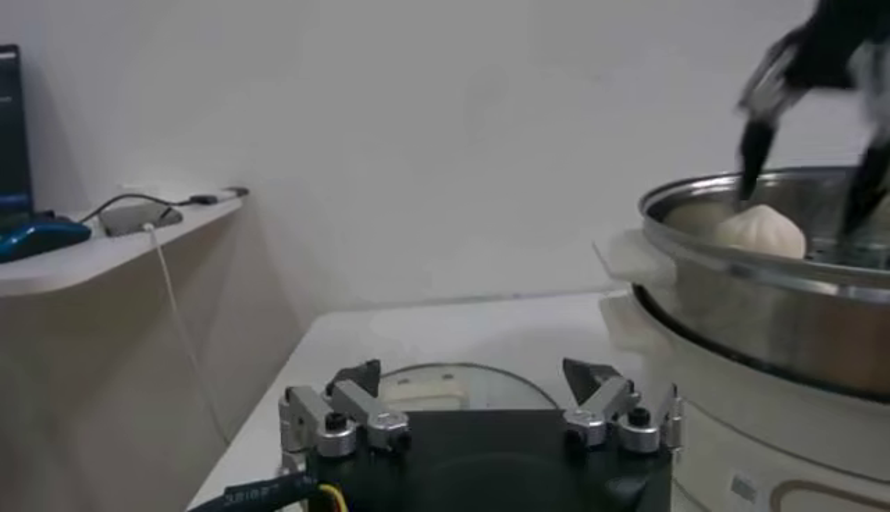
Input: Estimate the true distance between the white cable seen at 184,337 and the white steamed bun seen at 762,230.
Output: About 84.4 cm.
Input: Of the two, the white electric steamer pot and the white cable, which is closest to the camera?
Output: It looks like the white electric steamer pot is nearer.
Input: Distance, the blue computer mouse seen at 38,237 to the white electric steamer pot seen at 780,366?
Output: Somewhere around 66.8 cm.
